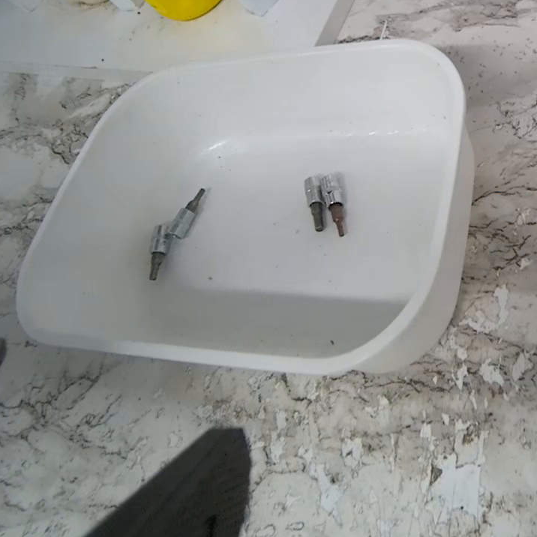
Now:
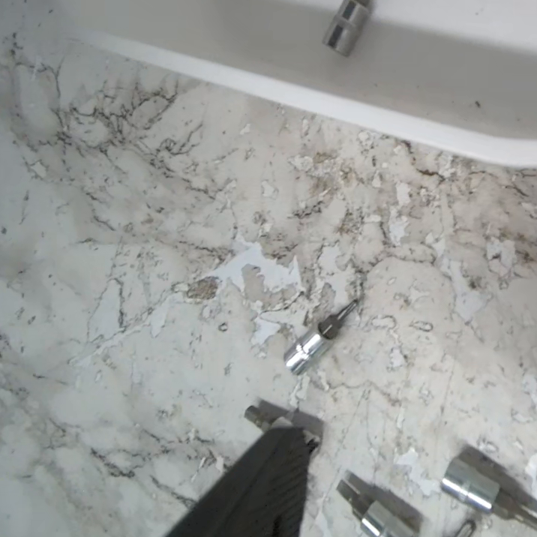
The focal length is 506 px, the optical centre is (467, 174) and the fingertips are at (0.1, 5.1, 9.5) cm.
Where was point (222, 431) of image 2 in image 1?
out of view
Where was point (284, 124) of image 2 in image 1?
[190, 382]
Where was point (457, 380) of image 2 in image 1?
out of view
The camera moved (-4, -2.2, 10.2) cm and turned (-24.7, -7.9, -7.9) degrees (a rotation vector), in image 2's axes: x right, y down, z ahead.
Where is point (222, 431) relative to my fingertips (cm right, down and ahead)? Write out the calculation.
Match in image 1: out of view, so can't triangulate
Depth by eye ≈ 20.9 cm
Right of the camera ≈ -10.2 cm
Down from the camera ≈ 10.0 cm
Offset = (right, down, depth) - fingertips = (-10.2, 10.0, 20.9) - (0.1, 5.1, 9.5) = (-10.3, 4.9, 11.4) cm
Is that point where the fingertips would close? no
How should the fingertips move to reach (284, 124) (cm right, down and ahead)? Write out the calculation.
Match in image 1: (190, 382)
Lens distortion: small
Without the rotation = (190, 382) rotated by (24.7, 7.9, 7.9) degrees = (280, 118)
Shift in y = 118 - 124 = -6 px, too small to triangulate
Depth by eye ≈ 21.9 cm
Right of the camera ≈ -8.0 cm
Down from the camera ≈ -2.0 cm
Offset = (right, down, depth) - fingertips = (-8.0, -2.0, 21.9) - (0.1, 5.1, 9.5) = (-8.1, -7.1, 12.4) cm
Is that point where the fingertips would close? no
